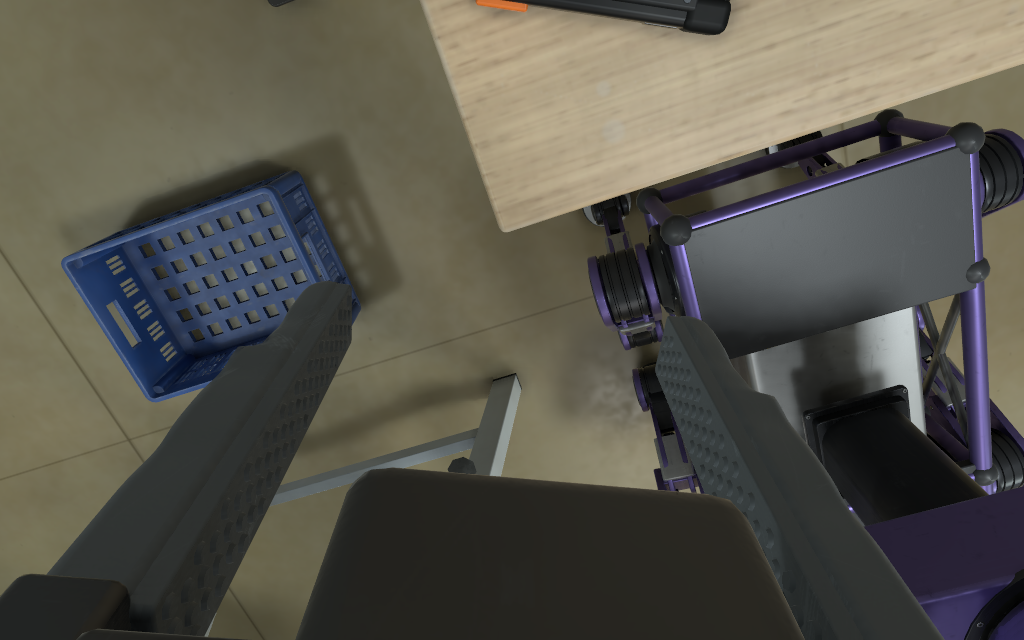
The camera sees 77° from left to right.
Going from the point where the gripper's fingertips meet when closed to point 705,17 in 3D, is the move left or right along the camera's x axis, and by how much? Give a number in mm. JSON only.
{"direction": "right", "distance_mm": 88}

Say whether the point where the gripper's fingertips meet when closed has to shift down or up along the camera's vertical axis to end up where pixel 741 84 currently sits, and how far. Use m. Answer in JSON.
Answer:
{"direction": "up", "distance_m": 0.119}

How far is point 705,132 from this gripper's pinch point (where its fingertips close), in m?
0.21

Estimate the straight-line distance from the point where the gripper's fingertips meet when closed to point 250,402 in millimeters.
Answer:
74

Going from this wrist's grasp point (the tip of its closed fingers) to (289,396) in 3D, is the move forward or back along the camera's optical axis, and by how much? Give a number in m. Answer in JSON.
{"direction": "back", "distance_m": 0.051}

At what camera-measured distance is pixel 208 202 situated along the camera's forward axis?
3.747 ft

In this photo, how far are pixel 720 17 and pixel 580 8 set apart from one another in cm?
6.3

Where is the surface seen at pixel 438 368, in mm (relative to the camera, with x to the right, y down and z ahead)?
(-157, 103, 1370)

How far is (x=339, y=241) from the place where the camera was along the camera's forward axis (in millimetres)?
1257

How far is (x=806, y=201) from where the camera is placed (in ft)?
2.21

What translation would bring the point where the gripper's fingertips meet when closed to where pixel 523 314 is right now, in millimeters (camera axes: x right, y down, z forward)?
(25, -14, 1153)

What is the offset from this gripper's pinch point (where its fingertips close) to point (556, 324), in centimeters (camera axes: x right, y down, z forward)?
(9.3, 0.7, 116.2)

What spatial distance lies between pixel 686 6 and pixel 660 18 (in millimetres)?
12

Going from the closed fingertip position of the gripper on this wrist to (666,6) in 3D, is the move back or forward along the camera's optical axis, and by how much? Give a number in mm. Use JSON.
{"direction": "forward", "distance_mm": 120}

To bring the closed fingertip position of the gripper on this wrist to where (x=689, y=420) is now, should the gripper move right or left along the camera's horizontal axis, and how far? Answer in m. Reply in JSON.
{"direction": "right", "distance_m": 0.040}

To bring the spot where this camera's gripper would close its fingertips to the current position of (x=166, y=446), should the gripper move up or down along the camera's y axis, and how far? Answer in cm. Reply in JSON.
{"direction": "down", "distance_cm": 1.7}

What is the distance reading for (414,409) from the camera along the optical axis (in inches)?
55.48

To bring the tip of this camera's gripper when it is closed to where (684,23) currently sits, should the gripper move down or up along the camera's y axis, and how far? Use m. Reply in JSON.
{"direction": "up", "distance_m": 0.137}

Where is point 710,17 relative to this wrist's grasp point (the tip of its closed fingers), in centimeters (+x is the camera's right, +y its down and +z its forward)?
(9.1, -13.9, 12.1)
